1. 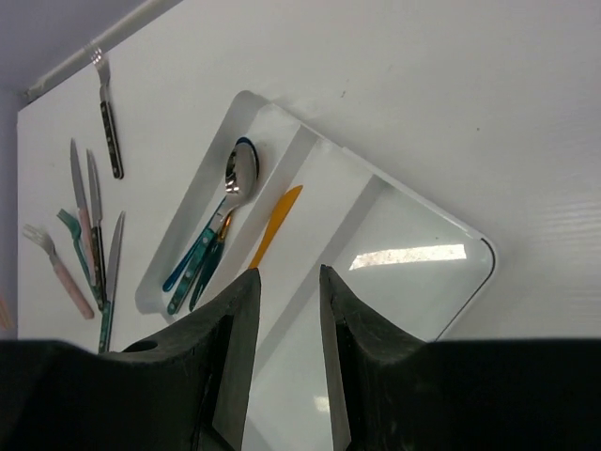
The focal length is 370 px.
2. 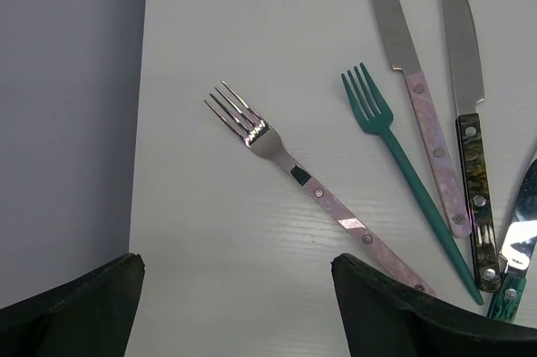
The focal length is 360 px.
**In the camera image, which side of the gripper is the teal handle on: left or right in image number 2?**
right

